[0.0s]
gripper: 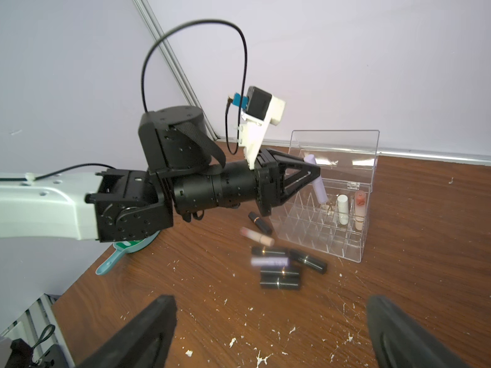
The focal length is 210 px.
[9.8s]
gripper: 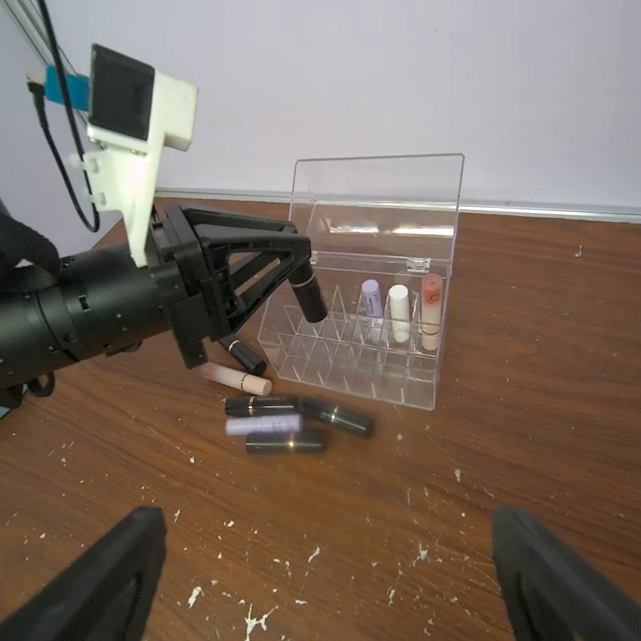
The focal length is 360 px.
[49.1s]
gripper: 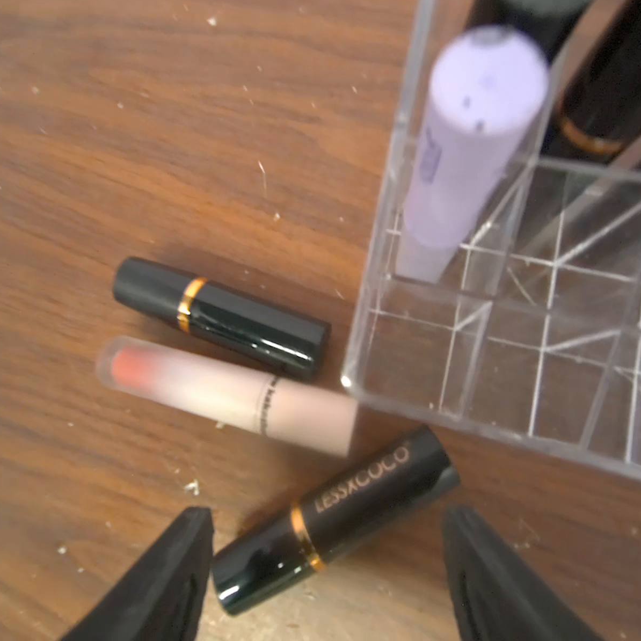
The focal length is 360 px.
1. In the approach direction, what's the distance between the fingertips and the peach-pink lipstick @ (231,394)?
3.7 cm.
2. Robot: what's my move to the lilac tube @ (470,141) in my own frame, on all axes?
Right by 2.8 cm, up by 8.6 cm, forward by 0.9 cm.
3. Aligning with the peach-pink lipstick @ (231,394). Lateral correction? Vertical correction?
Left by 2.8 cm, up by 1.2 cm.
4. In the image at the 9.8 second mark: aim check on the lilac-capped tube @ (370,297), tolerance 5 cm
No.
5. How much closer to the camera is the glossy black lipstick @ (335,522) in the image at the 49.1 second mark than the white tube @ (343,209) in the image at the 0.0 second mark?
30.0 cm.
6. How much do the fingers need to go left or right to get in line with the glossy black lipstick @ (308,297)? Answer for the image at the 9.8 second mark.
Left by 0.4 cm.
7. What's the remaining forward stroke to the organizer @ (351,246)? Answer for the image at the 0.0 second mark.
25.4 cm.
